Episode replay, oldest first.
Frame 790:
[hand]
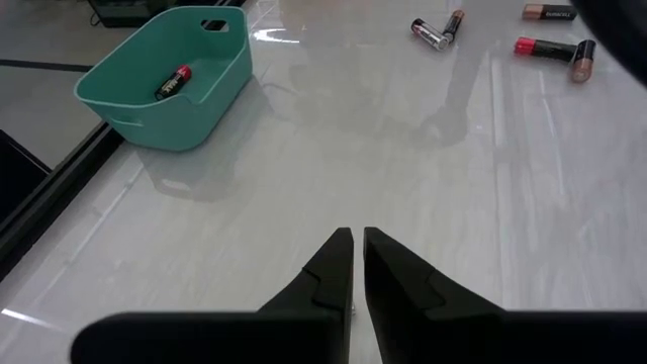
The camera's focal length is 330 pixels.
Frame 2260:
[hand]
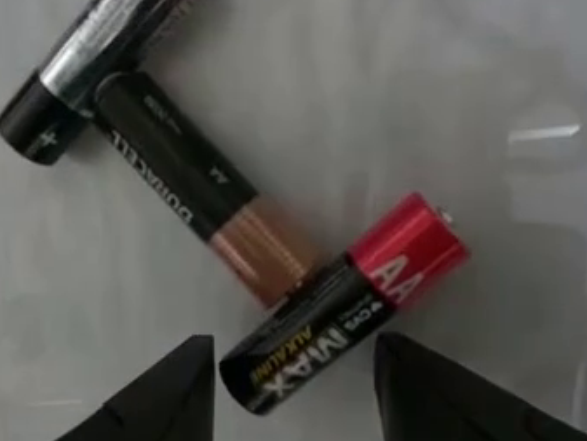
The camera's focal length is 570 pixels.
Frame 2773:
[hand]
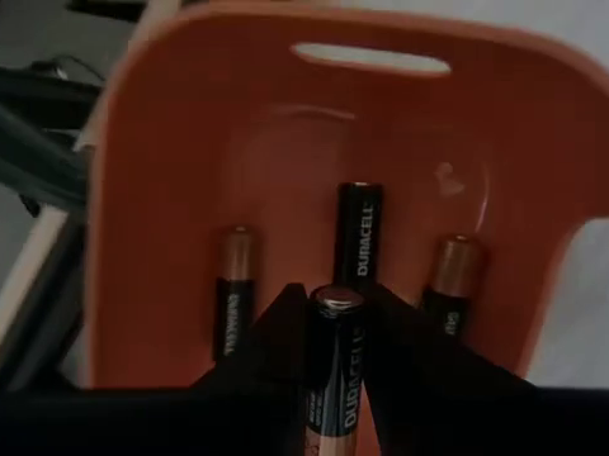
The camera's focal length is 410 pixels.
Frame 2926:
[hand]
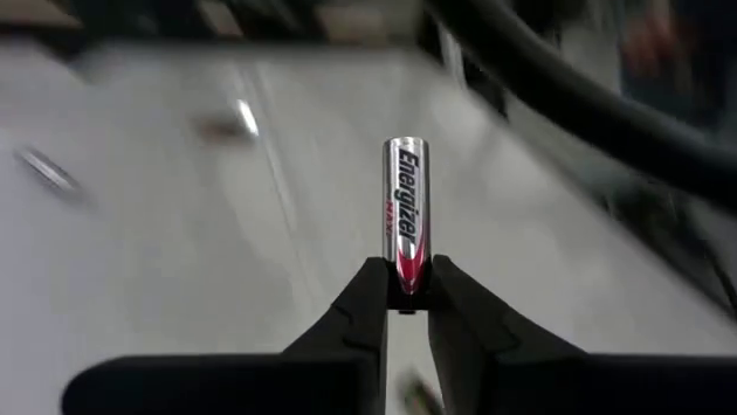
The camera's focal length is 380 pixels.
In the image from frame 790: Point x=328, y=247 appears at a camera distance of 0.088 meters.
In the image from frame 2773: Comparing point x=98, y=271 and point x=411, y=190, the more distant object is point x=411, y=190.
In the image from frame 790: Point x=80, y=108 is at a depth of 1.825 meters.
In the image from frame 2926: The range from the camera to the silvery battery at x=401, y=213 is 0.112 meters.
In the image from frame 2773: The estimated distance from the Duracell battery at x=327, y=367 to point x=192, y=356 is 0.071 meters.
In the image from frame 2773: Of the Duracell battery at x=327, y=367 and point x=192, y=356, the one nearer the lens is the Duracell battery at x=327, y=367.
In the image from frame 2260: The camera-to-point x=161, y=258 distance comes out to 0.115 meters.
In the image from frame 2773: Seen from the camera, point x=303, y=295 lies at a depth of 0.098 meters.
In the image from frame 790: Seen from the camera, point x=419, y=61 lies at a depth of 0.329 meters.
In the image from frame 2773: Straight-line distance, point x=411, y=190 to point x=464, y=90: 0.040 meters.
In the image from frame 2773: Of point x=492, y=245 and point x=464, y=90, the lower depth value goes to point x=464, y=90.
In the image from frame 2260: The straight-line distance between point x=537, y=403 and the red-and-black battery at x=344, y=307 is 0.042 meters.
